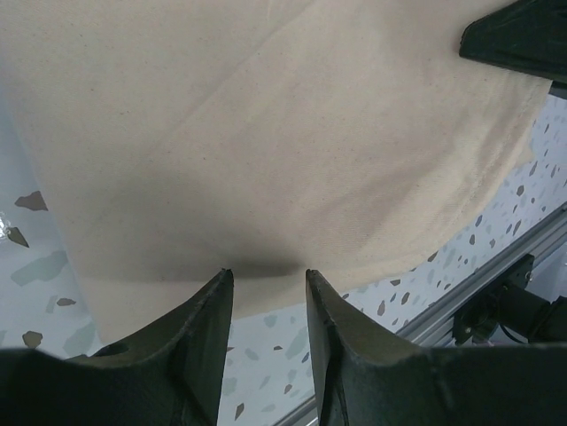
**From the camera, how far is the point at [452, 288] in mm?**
Close to 458 millimeters.

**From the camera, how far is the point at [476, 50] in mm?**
Close to 151 millimeters.

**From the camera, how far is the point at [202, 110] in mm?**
Close to 198 millimeters.

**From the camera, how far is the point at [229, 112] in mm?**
Close to 204 millimeters.

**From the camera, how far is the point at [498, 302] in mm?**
Close to 512 millimeters.

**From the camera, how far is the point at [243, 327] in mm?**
Close to 267 millimeters.

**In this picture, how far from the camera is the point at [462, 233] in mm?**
Maybe 416 millimeters.

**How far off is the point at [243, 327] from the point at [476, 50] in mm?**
Approximately 230 millimeters.

